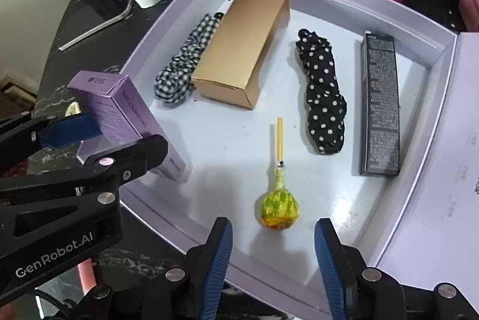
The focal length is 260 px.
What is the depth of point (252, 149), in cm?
20.2
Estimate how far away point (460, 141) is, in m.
0.117
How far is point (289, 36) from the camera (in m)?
0.218
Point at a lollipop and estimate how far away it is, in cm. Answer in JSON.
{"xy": [279, 205], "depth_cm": 16.9}
